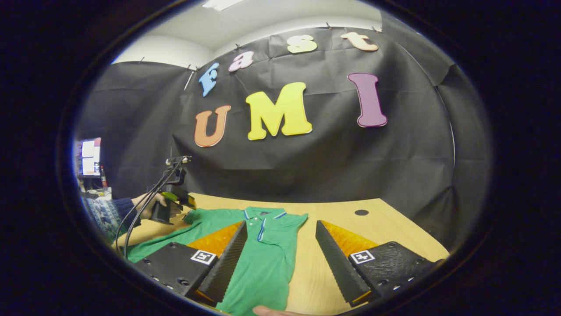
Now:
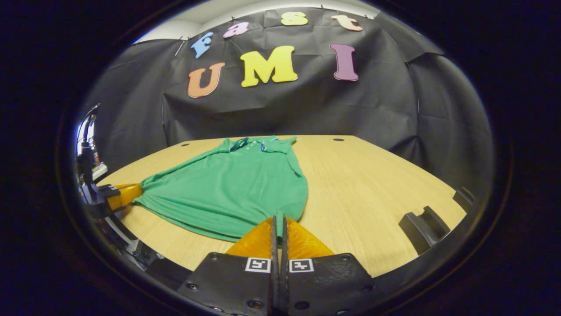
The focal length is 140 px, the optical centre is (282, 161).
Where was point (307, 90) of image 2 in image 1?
[325, 146]
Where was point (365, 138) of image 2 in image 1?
[394, 201]
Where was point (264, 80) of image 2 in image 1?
[273, 132]
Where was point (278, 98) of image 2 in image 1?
[290, 157]
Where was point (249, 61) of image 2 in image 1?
[255, 106]
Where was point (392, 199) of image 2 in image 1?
out of view
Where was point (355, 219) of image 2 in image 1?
out of view
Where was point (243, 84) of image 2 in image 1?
[249, 136]
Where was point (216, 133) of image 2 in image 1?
[225, 190]
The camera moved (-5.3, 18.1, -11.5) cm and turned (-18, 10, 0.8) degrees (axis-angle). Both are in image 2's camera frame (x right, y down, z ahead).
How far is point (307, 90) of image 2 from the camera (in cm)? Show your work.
Same point in image 1: (325, 146)
Lens distortion: too large to triangulate
Depth by eye: about 68.1 cm
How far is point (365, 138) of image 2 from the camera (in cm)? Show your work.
Same point in image 1: (394, 201)
Lens distortion: too large to triangulate
Depth by eye: about 69.1 cm
